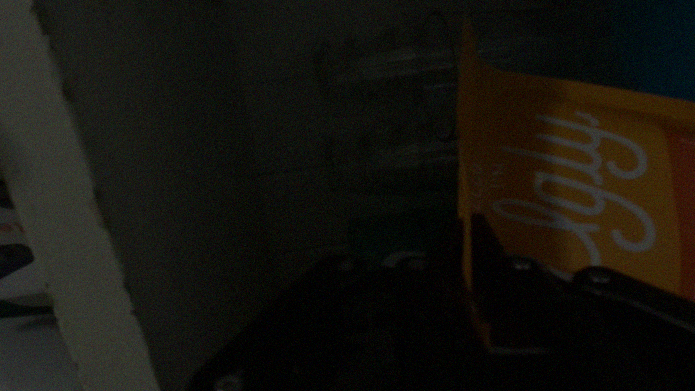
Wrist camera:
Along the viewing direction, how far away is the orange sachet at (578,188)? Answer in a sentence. The orange sachet at (578,188) sits 0.187 metres from the camera.
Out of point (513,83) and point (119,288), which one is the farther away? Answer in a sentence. Depth comparison of point (513,83) and point (119,288): the farther is point (513,83).
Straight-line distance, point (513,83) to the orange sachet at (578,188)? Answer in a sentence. The Euclidean distance from point (513,83) to the orange sachet at (578,188) measures 0.052 metres.
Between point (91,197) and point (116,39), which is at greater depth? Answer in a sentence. Of the two, point (91,197) and point (116,39), the farther is point (116,39).
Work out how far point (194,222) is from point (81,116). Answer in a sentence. As the crow flies, point (194,222) to point (81,116) is 0.094 metres.
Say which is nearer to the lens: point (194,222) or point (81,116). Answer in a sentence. For point (194,222) versus point (81,116), closer to the camera is point (81,116).
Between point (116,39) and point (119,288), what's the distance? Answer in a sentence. The Euclidean distance from point (116,39) to point (119,288) measures 0.077 metres.
